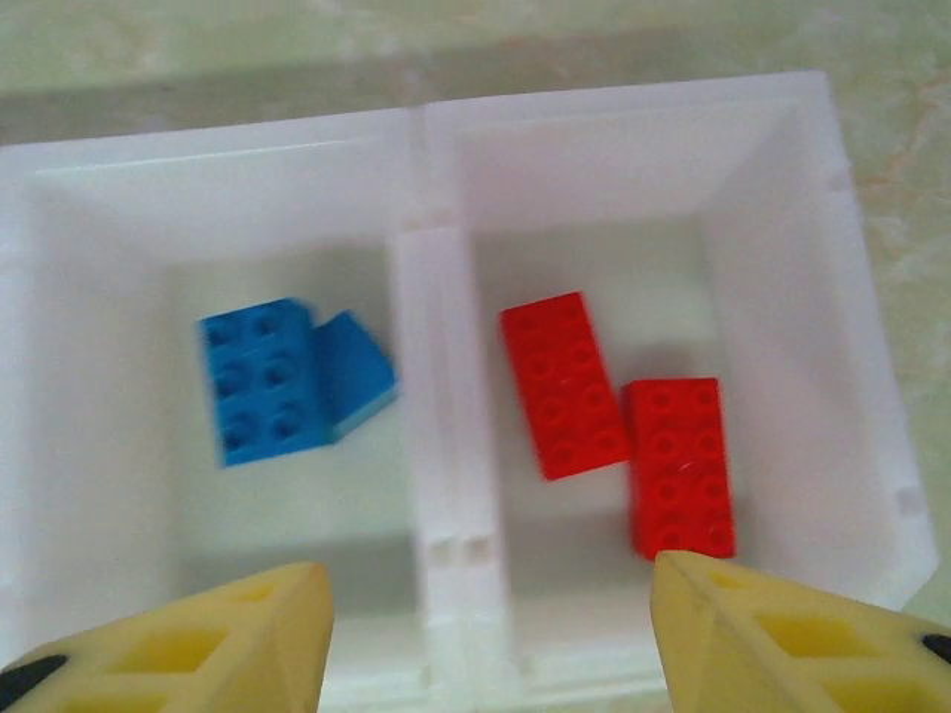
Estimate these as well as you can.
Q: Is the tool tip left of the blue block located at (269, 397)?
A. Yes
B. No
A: B
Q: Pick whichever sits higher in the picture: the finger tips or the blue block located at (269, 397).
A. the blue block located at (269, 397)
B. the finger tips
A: A
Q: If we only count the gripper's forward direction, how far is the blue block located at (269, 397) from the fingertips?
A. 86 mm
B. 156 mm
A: A
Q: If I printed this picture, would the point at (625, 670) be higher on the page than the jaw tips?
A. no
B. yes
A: A
